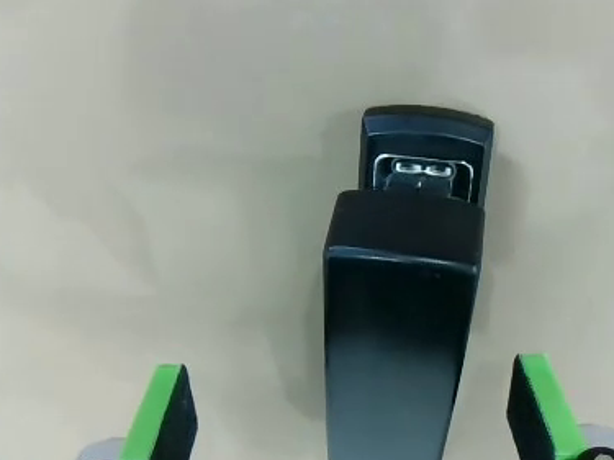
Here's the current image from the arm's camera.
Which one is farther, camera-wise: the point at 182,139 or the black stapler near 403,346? point at 182,139
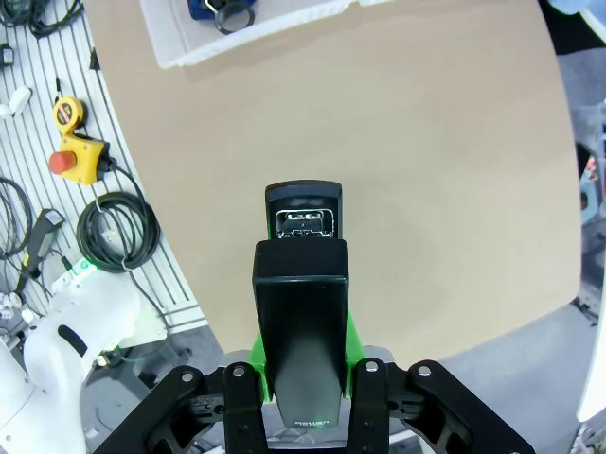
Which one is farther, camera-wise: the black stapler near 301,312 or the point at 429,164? point at 429,164
